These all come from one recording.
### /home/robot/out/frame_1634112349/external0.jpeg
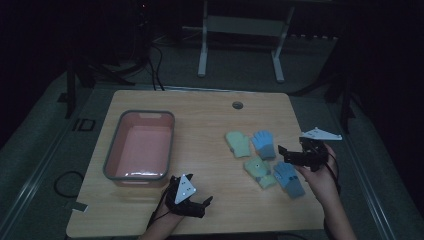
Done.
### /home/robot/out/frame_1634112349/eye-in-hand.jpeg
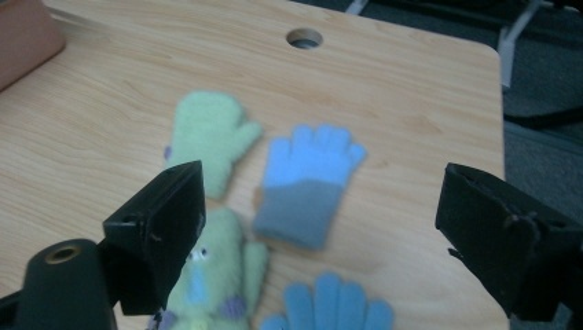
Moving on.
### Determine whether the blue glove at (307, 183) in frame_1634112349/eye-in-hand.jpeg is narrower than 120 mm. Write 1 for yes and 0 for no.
1

